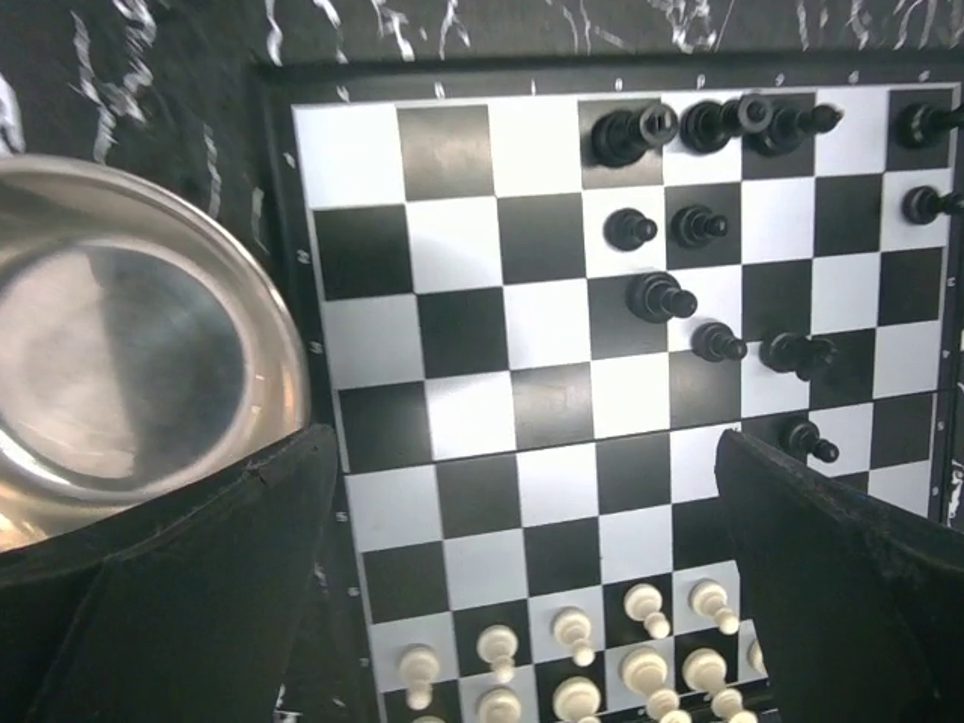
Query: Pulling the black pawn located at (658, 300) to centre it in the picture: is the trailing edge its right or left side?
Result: right
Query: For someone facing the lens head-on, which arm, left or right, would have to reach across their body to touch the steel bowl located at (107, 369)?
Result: left
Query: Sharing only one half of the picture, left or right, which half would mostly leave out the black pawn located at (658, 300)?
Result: left
